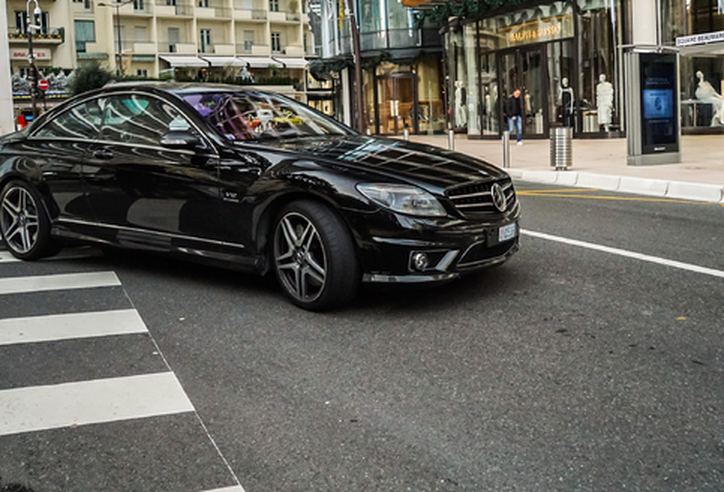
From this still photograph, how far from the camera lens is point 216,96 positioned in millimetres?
6357

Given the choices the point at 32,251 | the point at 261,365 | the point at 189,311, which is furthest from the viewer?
the point at 32,251

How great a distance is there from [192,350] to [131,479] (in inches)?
61.7

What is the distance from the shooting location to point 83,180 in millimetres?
6598

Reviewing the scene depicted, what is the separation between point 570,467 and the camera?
3.03 m

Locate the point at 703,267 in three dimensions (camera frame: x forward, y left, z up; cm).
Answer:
(622, -265, -17)

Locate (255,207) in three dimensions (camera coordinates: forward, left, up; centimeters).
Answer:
(547, 72, 26)

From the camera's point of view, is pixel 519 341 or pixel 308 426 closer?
pixel 308 426

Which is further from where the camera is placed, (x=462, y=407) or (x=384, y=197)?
(x=384, y=197)

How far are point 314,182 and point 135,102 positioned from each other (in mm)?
2180

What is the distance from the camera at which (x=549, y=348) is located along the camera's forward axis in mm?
4379

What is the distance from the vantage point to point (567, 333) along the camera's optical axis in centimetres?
463

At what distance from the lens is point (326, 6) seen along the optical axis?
46653 mm

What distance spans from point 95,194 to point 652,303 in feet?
14.2

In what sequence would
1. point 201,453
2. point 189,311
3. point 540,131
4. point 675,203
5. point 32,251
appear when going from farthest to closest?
point 540,131
point 675,203
point 32,251
point 189,311
point 201,453

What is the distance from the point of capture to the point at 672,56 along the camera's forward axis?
1590 centimetres

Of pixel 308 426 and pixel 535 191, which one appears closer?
pixel 308 426

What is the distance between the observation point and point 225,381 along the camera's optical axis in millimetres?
4085

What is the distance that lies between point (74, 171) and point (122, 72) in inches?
2384

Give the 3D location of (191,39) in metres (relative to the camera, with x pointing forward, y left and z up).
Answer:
(71.06, 15.20, 18.34)

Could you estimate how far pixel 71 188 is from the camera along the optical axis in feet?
22.0

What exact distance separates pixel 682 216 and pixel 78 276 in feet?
21.5

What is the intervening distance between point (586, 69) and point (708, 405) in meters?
22.9
